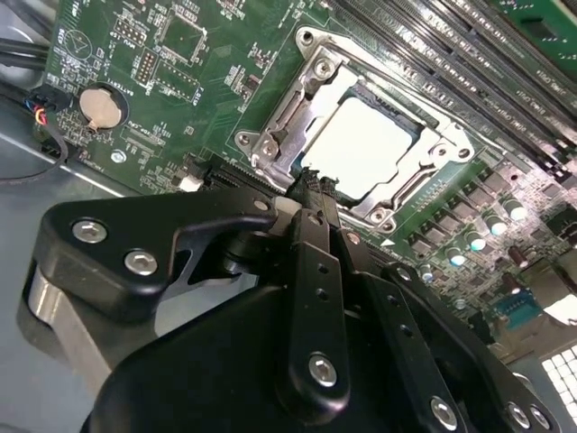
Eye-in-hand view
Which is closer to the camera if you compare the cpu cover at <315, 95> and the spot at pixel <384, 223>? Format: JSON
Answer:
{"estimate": "cpu cover at <315, 95>"}
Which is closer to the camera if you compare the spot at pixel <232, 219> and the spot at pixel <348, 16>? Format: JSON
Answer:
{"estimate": "spot at pixel <232, 219>"}
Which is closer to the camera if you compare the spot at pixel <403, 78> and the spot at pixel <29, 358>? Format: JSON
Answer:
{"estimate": "spot at pixel <29, 358>"}
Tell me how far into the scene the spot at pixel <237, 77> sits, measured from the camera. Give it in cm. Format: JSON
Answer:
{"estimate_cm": 16.3}
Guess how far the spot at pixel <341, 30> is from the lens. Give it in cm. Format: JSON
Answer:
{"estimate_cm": 14.8}
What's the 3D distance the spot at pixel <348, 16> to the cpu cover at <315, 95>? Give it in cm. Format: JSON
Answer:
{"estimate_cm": 3.3}
